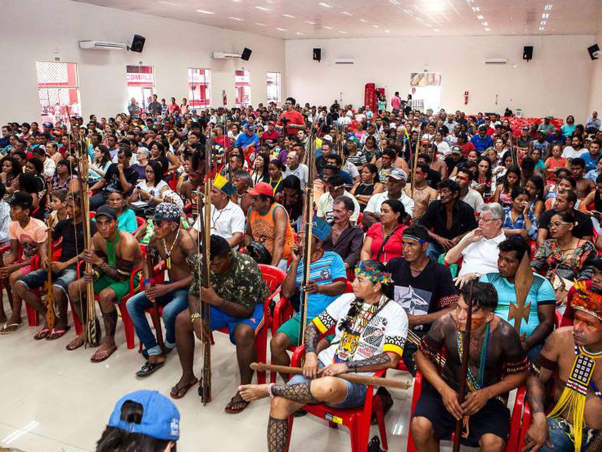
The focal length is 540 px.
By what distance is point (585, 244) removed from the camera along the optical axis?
145 inches

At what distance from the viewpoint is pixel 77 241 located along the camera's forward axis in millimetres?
4276

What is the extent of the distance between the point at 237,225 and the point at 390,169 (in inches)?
78.2

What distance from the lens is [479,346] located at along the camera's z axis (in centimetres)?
238

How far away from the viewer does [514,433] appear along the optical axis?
2.36 m

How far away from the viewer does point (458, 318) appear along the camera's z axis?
2.37 m

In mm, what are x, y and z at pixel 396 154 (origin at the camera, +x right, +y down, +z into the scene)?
(1192, -896, 6734)

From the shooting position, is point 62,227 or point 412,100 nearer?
point 62,227

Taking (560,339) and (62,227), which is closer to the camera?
(560,339)

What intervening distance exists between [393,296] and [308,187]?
92 cm

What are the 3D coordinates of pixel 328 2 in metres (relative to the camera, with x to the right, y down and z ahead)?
(0.68, -5.50, 13.24)

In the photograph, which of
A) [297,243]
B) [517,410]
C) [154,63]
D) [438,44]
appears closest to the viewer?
[517,410]

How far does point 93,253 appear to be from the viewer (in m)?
3.95

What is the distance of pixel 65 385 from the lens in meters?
3.43

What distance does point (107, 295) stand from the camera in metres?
3.85

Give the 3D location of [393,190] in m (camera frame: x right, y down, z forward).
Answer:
(0.84, -0.32, 4.87)

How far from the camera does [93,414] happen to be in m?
3.13

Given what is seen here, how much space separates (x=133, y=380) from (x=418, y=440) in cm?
199

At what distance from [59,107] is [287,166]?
9.96 m

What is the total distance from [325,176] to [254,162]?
6.01ft

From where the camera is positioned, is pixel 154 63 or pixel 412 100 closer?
pixel 154 63

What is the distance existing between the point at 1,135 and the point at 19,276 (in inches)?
379

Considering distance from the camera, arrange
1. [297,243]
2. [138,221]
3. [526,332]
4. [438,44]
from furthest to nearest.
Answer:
[438,44], [138,221], [297,243], [526,332]
